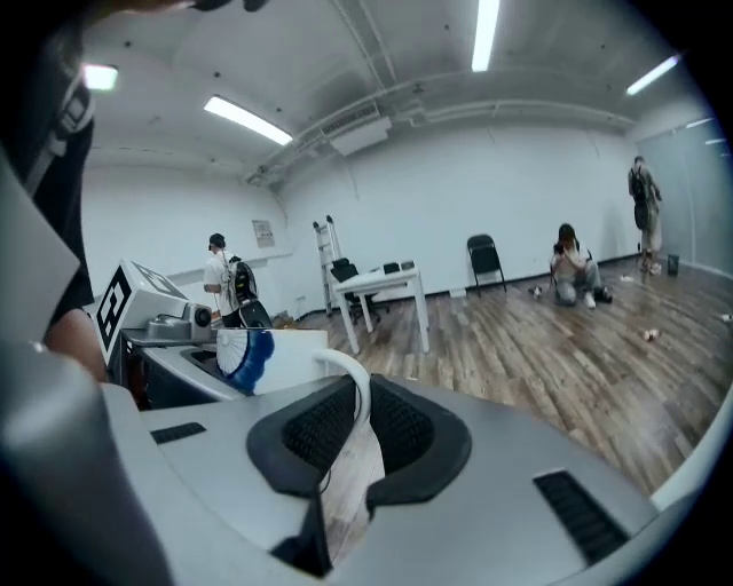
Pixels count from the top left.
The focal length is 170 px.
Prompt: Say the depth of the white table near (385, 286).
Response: approximately 1.53 meters

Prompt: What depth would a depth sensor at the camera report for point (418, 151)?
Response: approximately 2.51 meters

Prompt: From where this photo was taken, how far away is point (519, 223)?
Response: approximately 2.23 meters

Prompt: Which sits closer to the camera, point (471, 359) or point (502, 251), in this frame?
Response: point (471, 359)

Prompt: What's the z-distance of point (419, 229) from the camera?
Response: approximately 2.85 meters

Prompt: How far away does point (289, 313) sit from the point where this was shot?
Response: approximately 3.52 meters

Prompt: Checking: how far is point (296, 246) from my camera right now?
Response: approximately 3.74 meters

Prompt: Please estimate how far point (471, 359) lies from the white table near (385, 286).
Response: approximately 0.96 meters

